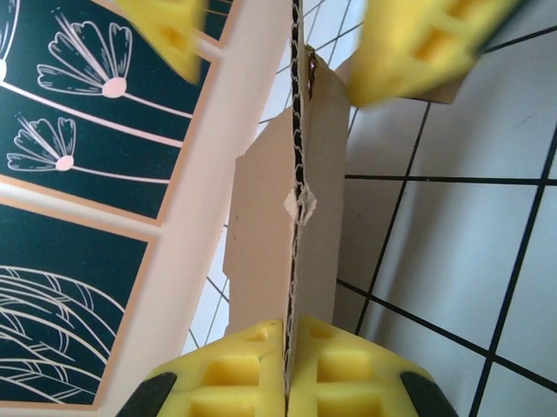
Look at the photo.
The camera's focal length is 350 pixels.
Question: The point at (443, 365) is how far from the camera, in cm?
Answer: 20.4 cm

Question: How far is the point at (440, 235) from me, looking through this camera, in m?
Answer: 0.233 m

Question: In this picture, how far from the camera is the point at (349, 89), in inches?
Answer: 4.8 in

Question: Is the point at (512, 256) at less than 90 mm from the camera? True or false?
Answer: false

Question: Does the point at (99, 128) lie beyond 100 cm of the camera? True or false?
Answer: false

